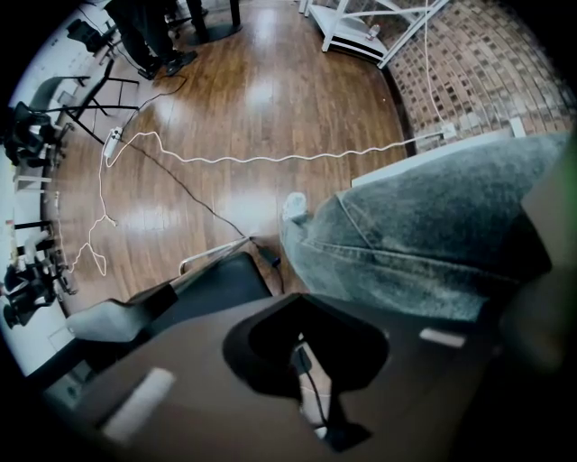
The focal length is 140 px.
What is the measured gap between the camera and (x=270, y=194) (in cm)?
69.2

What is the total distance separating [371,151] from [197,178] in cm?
109.2

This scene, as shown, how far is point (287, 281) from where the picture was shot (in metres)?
0.749

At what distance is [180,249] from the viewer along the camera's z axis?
0.638 meters

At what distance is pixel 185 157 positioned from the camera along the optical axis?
60.1 cm

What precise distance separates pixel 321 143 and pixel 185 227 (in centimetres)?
90.6

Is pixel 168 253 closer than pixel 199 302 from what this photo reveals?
No

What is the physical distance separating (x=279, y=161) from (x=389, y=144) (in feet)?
2.797

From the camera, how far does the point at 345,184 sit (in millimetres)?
756

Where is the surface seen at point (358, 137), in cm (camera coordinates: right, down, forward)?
(45.5, -61.7, 74.8)

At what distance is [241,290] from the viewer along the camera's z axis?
0.270 meters

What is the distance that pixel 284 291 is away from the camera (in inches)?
29.59

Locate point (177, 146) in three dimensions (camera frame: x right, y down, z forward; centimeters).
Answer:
(-66.2, -49.2, 58.8)

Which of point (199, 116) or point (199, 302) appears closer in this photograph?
point (199, 302)

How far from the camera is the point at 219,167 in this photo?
63.7cm

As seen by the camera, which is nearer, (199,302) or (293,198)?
(199,302)

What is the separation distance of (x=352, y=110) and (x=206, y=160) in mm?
1007

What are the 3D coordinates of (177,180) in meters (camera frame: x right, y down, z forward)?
(-0.624, -0.278, 0.603)

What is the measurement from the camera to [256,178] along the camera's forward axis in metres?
0.673

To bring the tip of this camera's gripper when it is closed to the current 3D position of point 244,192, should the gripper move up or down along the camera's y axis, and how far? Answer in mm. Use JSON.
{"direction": "up", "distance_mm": 248}

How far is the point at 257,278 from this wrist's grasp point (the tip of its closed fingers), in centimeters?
20.7

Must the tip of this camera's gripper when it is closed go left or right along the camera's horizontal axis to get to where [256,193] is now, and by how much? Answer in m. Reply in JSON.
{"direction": "left", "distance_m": 0.181}

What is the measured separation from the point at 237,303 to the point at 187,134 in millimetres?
931

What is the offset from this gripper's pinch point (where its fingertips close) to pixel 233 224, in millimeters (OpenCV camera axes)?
(-298, -84, 566)

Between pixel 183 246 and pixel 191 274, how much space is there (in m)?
0.632
